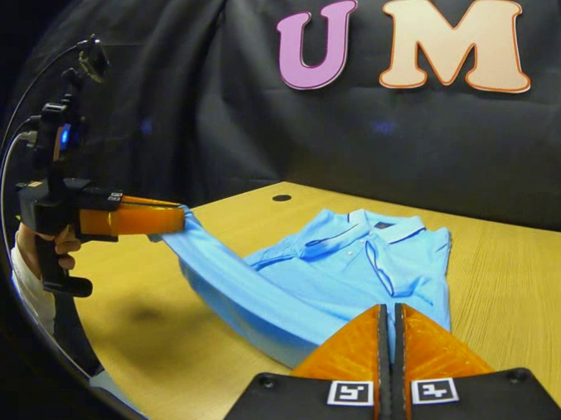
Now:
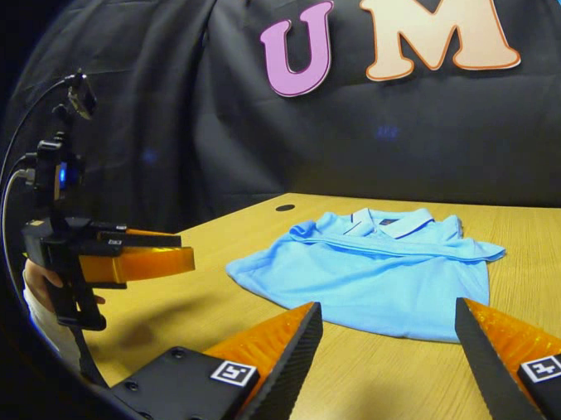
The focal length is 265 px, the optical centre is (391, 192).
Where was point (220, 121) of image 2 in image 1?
[225, 103]
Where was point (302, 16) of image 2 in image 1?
[323, 11]
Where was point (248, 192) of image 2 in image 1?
[245, 177]
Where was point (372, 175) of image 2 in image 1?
[369, 176]
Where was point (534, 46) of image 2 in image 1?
[546, 74]
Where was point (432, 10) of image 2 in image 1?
[453, 24]
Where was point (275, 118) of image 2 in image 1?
[281, 109]
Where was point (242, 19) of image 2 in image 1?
[261, 4]
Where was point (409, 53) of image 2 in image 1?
[424, 64]
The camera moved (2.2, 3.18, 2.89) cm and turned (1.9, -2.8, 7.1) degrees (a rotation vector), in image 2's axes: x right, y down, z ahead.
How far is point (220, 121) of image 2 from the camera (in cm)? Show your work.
Match in image 1: (225, 103)
Lens distortion: too large to triangulate
Depth ≈ 82.4 cm
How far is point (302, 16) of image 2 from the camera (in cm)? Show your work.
Match in image 1: (323, 11)
Lens distortion: too large to triangulate
Depth ≈ 59.5 cm
